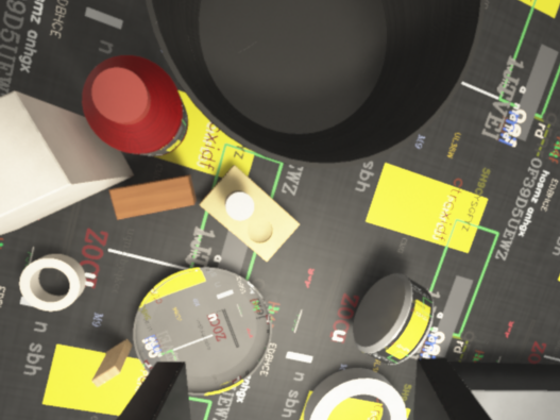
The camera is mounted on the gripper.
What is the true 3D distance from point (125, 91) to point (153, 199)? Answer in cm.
11.3 cm
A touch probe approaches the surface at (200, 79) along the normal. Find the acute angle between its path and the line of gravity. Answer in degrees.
65°
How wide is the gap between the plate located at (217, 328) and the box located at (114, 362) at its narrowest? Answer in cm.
0.5 cm
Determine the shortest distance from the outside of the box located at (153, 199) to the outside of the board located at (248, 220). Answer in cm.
0.4 cm
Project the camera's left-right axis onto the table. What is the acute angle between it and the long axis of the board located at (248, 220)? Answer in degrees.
42°
